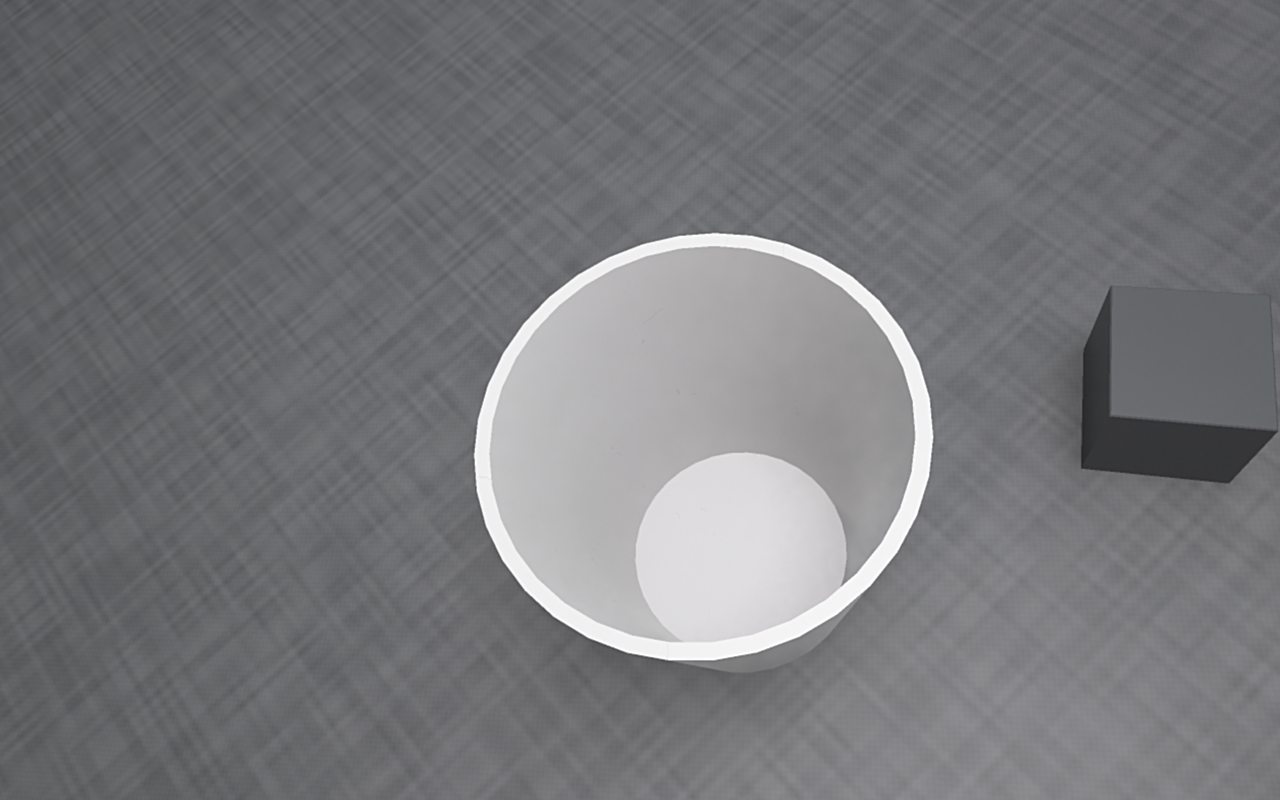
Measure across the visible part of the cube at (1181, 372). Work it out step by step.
Real size ≈ 4.7 cm
Edges: (1175, 477), (1186, 290)
Size in pixels = √((1186 - 1175)² + (477 - 290)²) = 187 px
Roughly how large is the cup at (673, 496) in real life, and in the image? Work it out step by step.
Real size ≈ 8.7 cm
Edges: (588, 636), (819, 257)
Size in pixels = √((819 - 588)² + (636 - 257)²) = 444 px
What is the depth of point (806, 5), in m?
0.348
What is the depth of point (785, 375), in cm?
24.3
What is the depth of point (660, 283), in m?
0.222
